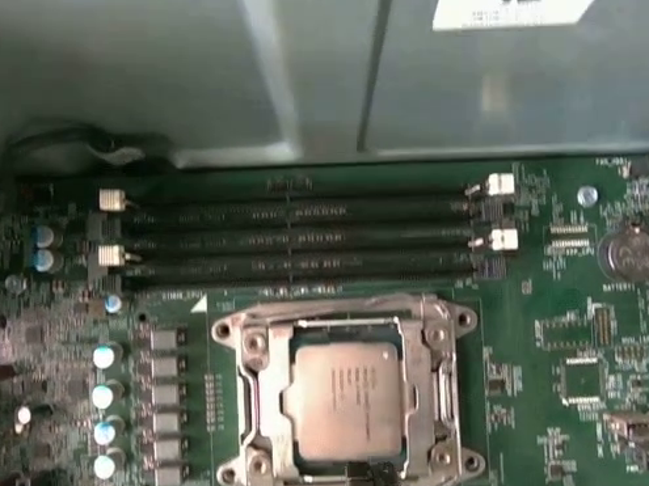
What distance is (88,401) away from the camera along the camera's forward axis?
200 millimetres

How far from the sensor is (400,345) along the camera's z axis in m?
0.195

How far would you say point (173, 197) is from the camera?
20.7 cm

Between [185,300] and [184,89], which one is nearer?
[184,89]

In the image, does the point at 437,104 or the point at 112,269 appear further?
the point at 112,269

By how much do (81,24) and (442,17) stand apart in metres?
0.075

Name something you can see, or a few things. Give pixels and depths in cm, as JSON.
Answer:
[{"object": "cpu cover", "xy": [349, 398], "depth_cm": 19.0}, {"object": "motherboard", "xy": [573, 345], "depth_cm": 20.0}]

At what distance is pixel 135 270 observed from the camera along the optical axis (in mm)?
201

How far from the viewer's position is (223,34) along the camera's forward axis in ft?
0.383

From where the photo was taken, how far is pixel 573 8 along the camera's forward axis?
105 mm

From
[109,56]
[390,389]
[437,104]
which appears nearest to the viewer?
[109,56]

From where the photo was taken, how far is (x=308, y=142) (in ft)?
0.608

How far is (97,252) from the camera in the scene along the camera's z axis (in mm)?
207

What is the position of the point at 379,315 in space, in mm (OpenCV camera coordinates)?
(21, 28, 199)

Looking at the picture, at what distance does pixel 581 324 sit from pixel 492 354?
0.038 m

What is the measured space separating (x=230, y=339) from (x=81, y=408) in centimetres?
6.4

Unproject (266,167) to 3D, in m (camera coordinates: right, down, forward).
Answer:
(-0.023, -0.030, 0.211)

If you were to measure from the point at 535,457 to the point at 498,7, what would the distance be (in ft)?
0.545
